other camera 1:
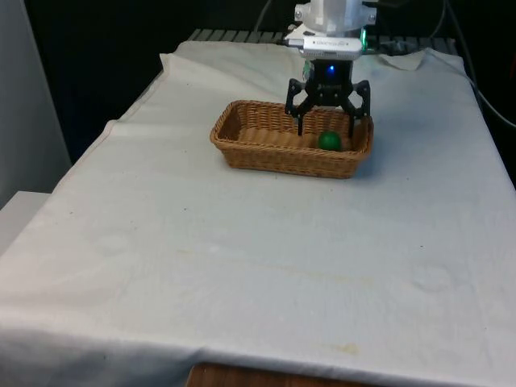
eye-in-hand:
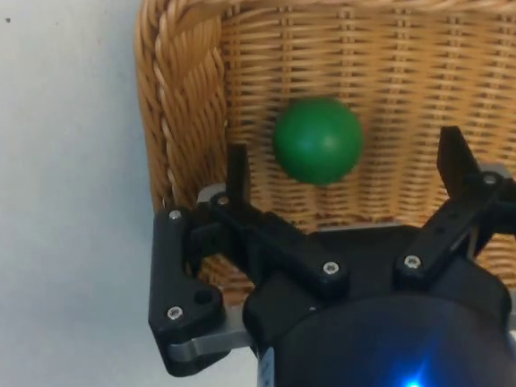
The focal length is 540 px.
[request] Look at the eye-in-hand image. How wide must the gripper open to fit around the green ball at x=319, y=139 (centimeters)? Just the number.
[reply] 4.5
